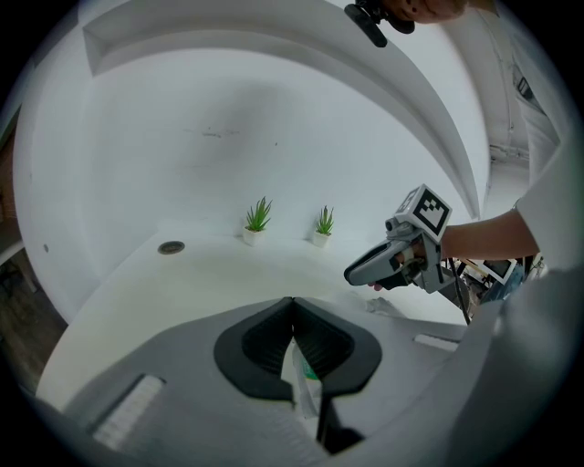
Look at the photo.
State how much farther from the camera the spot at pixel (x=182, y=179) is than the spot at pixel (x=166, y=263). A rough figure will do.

Depth difference is 8 cm.

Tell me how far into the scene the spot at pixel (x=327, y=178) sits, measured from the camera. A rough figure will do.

Somewhere near 42 cm.

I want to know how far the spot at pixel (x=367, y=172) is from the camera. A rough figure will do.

I'd say 46 cm.

